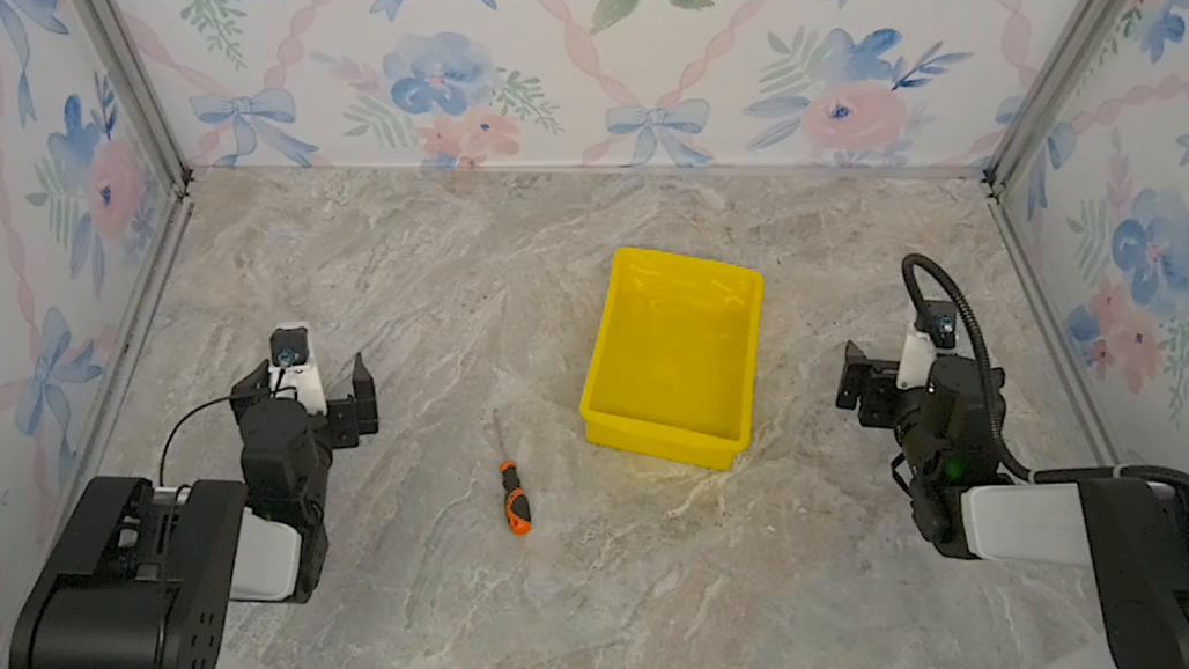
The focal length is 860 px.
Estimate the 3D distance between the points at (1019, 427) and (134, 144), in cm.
116.3
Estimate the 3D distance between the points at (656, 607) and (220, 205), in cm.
77.1
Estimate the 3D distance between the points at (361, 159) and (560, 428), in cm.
51.3
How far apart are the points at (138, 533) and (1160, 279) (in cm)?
103.4
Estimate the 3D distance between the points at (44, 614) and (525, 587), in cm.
49.9
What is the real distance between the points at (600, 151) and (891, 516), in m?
0.61
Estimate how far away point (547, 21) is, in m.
1.07
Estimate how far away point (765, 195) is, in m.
1.21
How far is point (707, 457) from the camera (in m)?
0.94
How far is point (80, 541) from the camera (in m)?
0.49
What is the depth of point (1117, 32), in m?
1.02
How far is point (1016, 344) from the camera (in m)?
1.05
